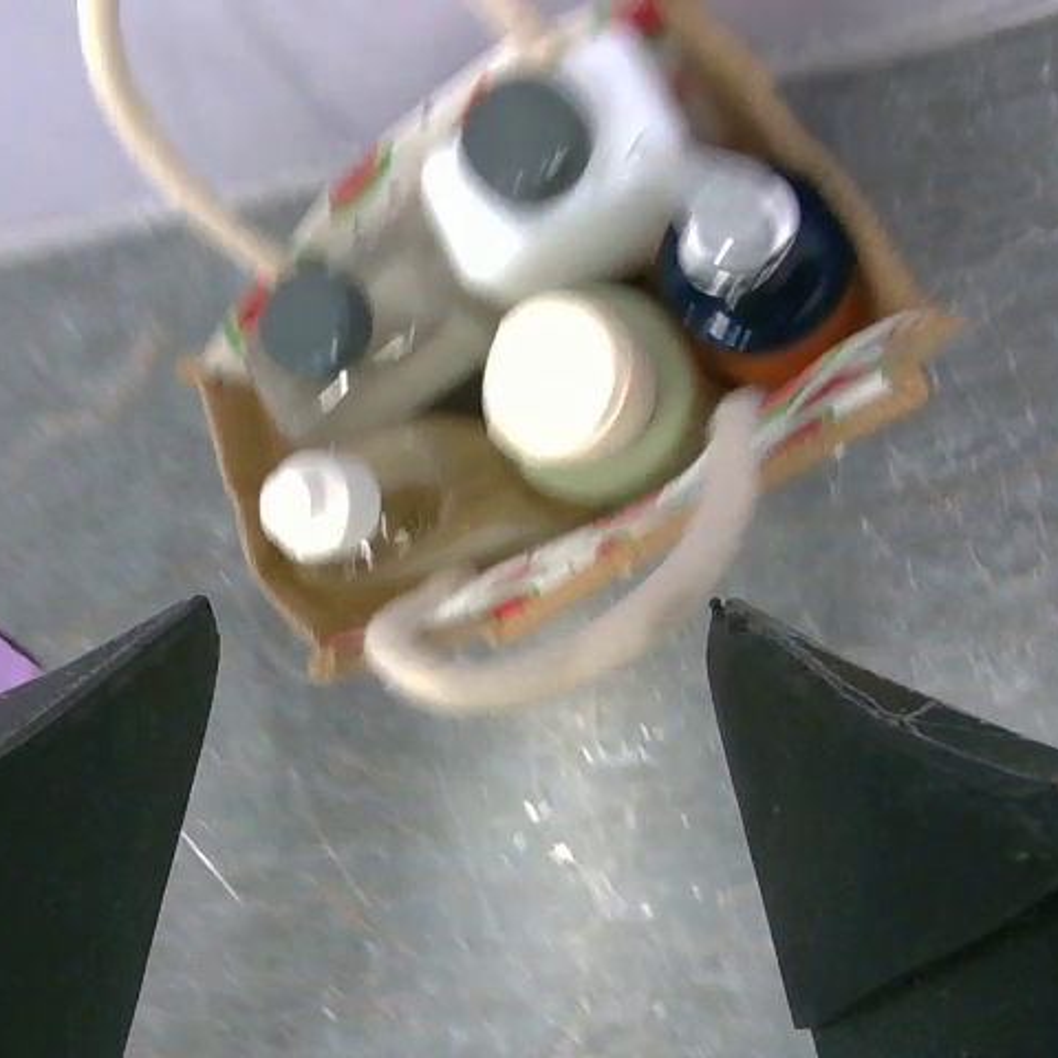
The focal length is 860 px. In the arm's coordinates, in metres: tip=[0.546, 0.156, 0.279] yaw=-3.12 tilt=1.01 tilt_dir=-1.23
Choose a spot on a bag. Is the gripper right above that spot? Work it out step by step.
Bag: at (869, 384)
Going straight down, the gripper lands at: (716, 592)
Offset right in the image ≈ 0.065 m
Offset up in the image ≈ 0.055 m
Image right, in the arm's axes = (cos(yaw), sin(yaw)) = (cos(-3.12), sin(-3.12)) = (-1.000, -0.022)
Image up, in the arm's axes = (-sin(yaw), cos(yaw)) = (0.022, -1.000)
Move = offset right * image right + offset up * image up = 0.065 * (-1.000, -0.022) + 0.055 * (0.022, -1.000) = (-0.064, -0.056) m
Goal = tip + move = (0.546, 0.156) + (-0.064, -0.056) = (0.482, 0.100) m
Length of the move = sqrt((-0.064)^2 + (-0.056)^2) = 0.085 m
Lined up (within 0.02 m)? 0.085 >= 0.02, so no
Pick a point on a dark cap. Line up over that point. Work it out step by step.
Dark cap: at (525, 137)
Going straight down, the gripper lands at: (716, 592)
Offset right in the image ≈ -0.018 m
Offset up in the image ≈ 0.126 m
Image right, in the arm's axes = (cos(yaw), sin(yaw)) = (cos(-3.12), sin(-3.12)) = (-1.000, -0.022)
Image up, in the arm's axes = (-sin(yaw), cos(yaw)) = (0.022, -1.000)
Move = offset right * image right + offset up * image up = -0.018 * (-1.000, -0.022) + 0.126 * (0.022, -1.000) = (0.021, -0.126) m
Goal = tip + move = (0.546, 0.156) + (0.021, -0.126) = (0.567, 0.030) m
Length of the move = sqrt(0.021^2 + (-0.126)^2) = 0.128 m
Lined up already (within 0.02 m)? 0.128 >= 0.02, so no
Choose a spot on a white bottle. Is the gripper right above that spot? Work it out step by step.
White bottle: at (549, 197)
Going straight down, the gripper lands at: (716, 592)
Offset right in the image ≈ -0.014 m
Offset up in the image ≈ 0.112 m
Image right, in the arm's axes = (cos(yaw), sin(yaw)) = (cos(-3.12), sin(-3.12)) = (-1.000, -0.022)
Image up, in the arm's axes = (-sin(yaw), cos(yaw)) = (0.022, -1.000)
Move = offset right * image right + offset up * image up = -0.014 * (-1.000, -0.022) + 0.112 * (0.022, -1.000) = (0.016, -0.112) m
Goal = tip + move = (0.546, 0.156) + (0.016, -0.112) = (0.562, 0.044) m
Length of the move = sqrt(0.016^2 + (-0.112)^2) = 0.113 m
Lined up (within 0.02 m)? 0.113 >= 0.02, so no
